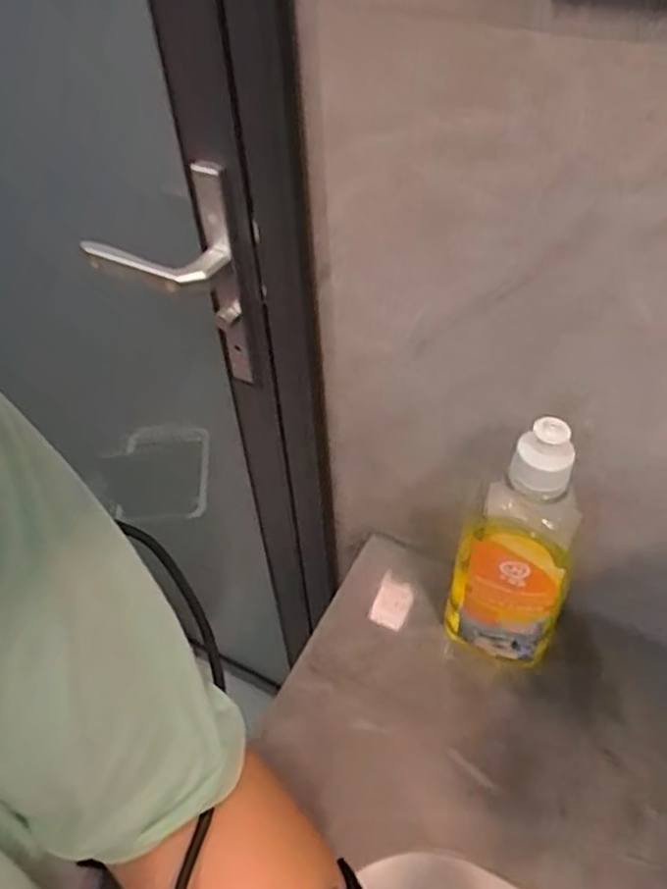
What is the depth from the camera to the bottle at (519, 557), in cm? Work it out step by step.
Edges: (551, 416), (489, 657)
True span across the view ≈ 15.5 cm
Span in the image = √((551 - 489)² + (657 - 416)²) = 249 px
Focal length ≈ 680 px
Distance from the camera = focal length × true span / span in the image = 680 × 15.5 / 249 = 42.3 cm
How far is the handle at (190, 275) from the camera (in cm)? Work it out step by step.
Edges: (80, 242), (253, 381)
True span across the view ≈ 18.1 cm
Span in the image = √((253 - 80)² + (381 - 242)²) = 222 px
Distance from the camera = focal length × true span / span in the image = 680 × 18.1 / 222 = 55.4 cm
